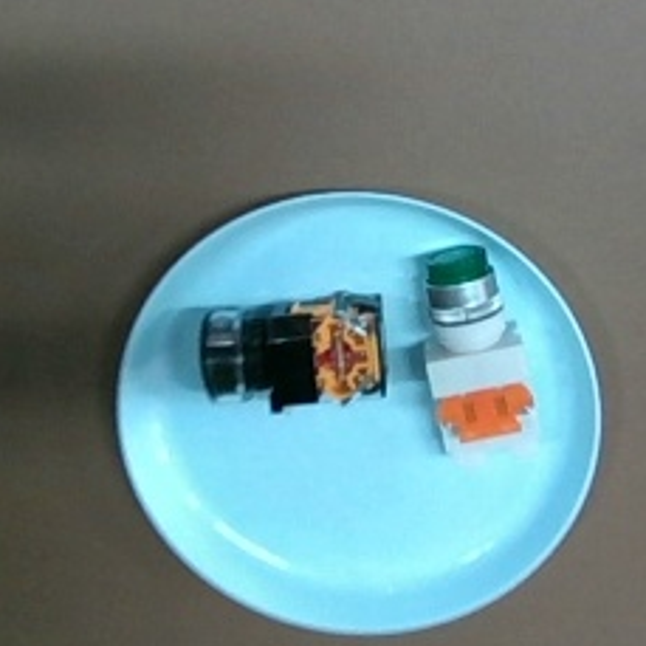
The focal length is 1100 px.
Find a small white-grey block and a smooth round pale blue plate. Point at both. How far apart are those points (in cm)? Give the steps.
Small white-grey block: pixel (472, 362), depth ~ 39.5 cm
Smooth round pale blue plate: pixel (266, 543), depth ~ 44.7 cm
Difference across the image ~ 11.4 cm
Depth difference = 44.7 - 39.5 = 5.2 cm
Distance = sqrt(difference across the image**2 + depth difference**2) = sqrt(11.4**2 + 5.2**2) = 12.5 cm
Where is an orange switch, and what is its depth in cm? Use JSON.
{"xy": [291, 356], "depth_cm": 39.3}
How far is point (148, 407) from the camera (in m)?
0.42
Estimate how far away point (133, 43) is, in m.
0.39
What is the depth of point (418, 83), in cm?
39.5
